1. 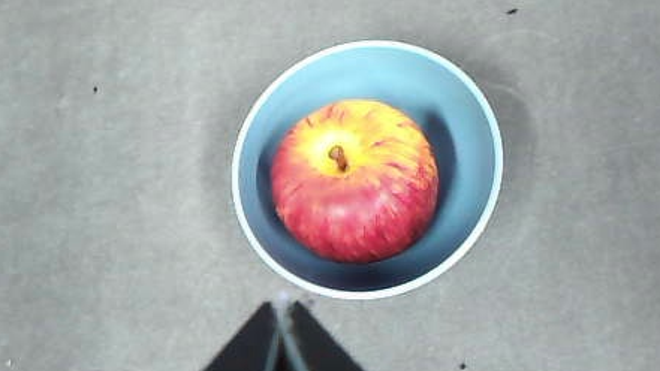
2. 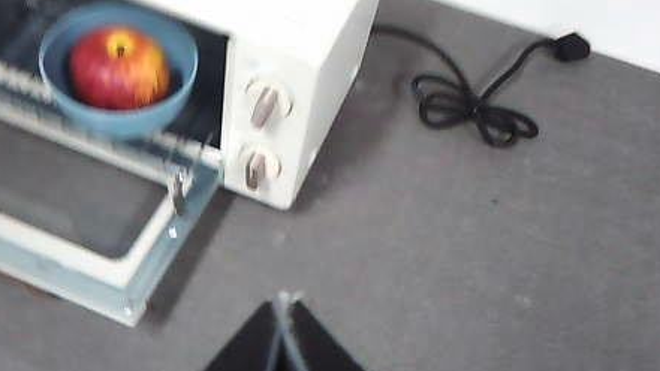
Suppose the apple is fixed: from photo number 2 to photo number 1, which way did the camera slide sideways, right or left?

left

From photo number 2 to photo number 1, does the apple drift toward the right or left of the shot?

right

